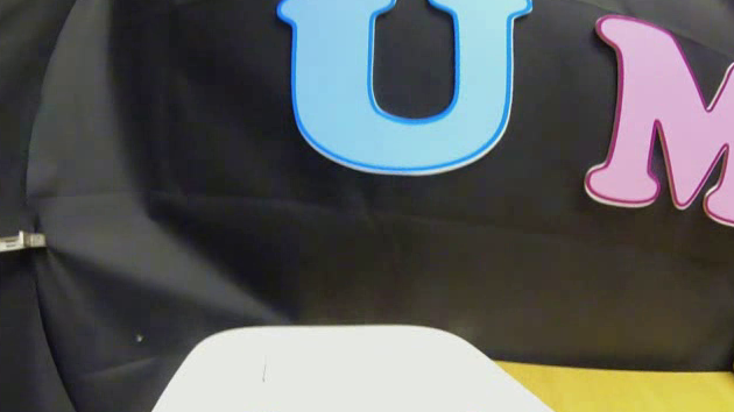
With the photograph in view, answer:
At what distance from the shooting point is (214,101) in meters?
0.496

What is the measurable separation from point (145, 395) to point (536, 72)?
34.99 inches

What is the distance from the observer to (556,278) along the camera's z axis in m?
0.478

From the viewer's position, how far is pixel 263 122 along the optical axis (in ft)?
1.613

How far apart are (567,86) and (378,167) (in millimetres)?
271

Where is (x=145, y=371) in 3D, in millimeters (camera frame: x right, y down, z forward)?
(-433, 336, 557)

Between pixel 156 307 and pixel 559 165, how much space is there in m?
0.691

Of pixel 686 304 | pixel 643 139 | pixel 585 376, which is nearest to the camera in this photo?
pixel 643 139

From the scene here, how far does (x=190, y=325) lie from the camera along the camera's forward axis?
59.9 cm

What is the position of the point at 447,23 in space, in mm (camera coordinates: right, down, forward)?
(96, -264, 411)

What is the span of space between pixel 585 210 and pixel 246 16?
55.0 cm

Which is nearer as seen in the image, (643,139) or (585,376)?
(643,139)

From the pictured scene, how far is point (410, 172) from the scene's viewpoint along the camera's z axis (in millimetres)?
464

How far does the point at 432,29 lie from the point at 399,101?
11.8 centimetres

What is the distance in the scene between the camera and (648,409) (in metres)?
0.383

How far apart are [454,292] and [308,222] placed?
24.1 cm

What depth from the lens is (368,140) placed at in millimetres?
463

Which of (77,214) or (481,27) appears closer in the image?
(481,27)

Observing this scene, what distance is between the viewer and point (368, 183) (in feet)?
1.597

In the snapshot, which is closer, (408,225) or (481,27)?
(481,27)

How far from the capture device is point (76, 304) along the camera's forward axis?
0.494 metres

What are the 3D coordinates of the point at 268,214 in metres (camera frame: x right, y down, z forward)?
(-0.144, 0.011, 0.536)

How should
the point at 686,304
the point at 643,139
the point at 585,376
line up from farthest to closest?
1. the point at 585,376
2. the point at 686,304
3. the point at 643,139
